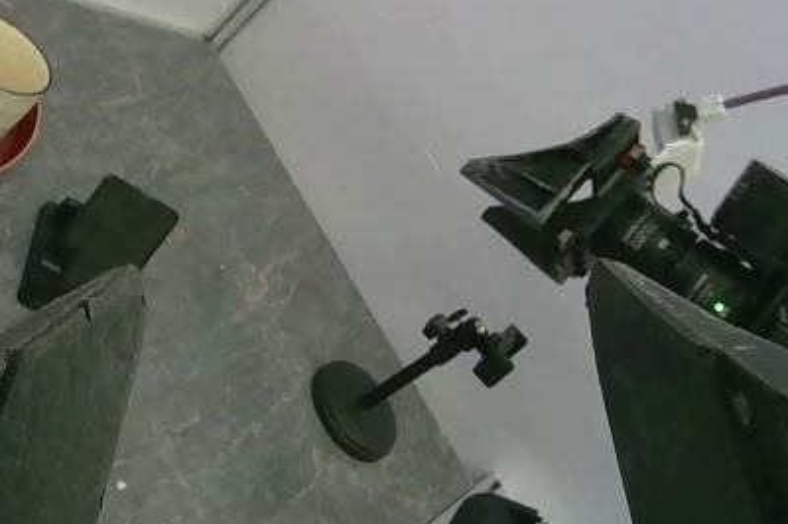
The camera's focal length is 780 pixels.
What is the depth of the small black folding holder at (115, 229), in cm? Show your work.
Real size ≈ 11.6 cm
Edges: (26, 261), (165, 205)
Apparent size = √((165 - 26)² + (261 - 205)²) = 150 px
Depth = focal length × real size / apparent size = 780 × 11.6 / 150 = 60.3 cm
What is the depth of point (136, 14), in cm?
103.3
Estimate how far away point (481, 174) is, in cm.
56.6
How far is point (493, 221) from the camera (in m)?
0.650
